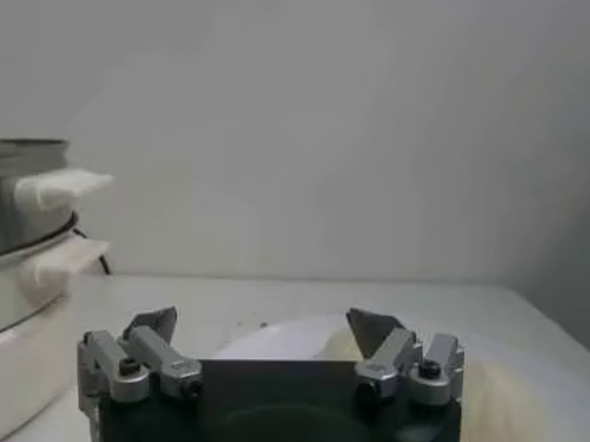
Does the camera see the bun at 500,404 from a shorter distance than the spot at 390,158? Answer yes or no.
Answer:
Yes
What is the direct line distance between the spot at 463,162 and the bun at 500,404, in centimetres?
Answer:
Just about 34.3 cm.
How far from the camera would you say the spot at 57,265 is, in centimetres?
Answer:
Maybe 32.3 cm.
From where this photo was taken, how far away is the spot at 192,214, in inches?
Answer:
About 26.1 in from the camera.
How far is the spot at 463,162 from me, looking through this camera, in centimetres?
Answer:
63.2 cm from the camera.
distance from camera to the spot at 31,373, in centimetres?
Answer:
It's about 33.2 cm away.
